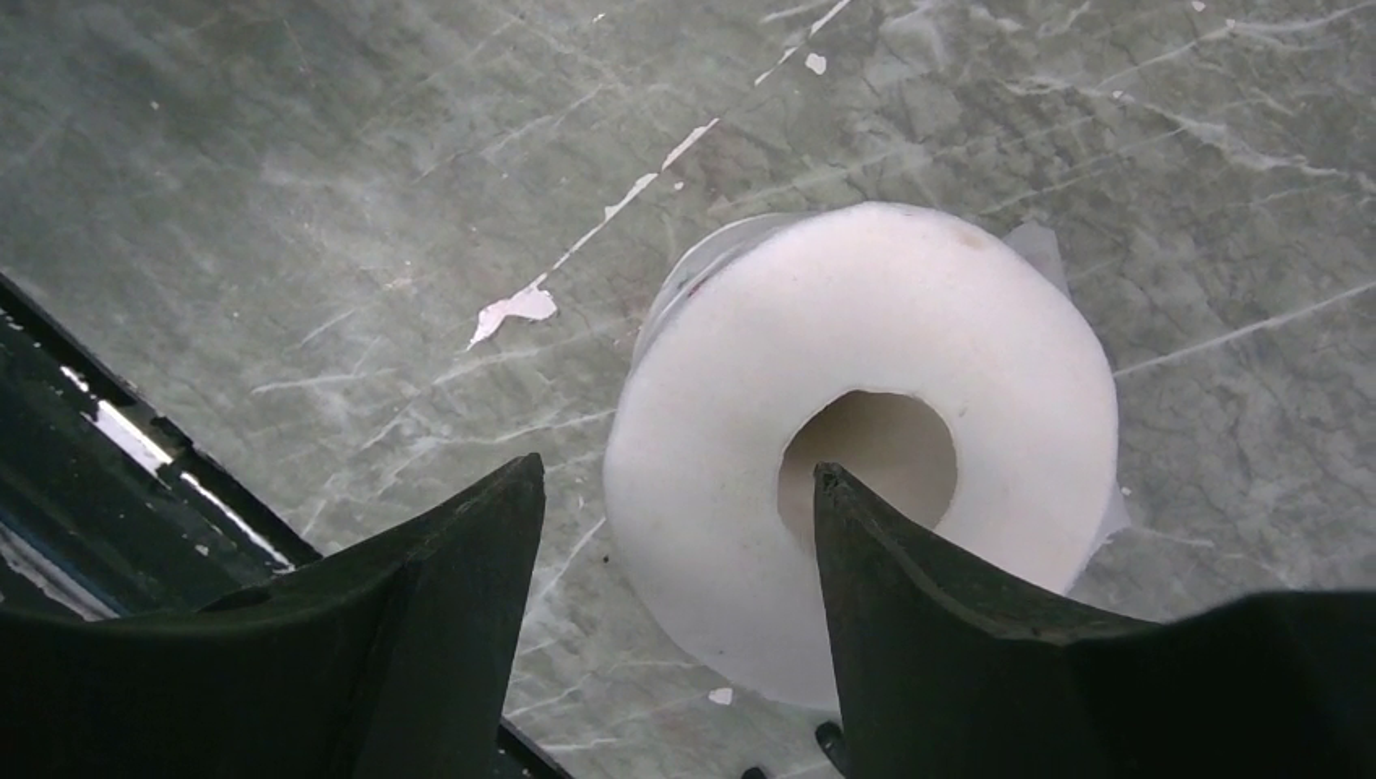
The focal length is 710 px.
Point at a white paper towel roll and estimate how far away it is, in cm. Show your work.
Location: (862, 341)
Endpoints: (621, 551), (1077, 315)
Apparent size = sqrt((1077 - 621)**2 + (551 - 315)**2) = 513 px
Physical size ~ 10.5 cm
Depth = focal length * physical size / apparent size = 710 * 10.5 / 513 = 14.5 cm
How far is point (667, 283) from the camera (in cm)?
24.9
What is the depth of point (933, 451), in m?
0.150
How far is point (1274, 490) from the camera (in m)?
0.279
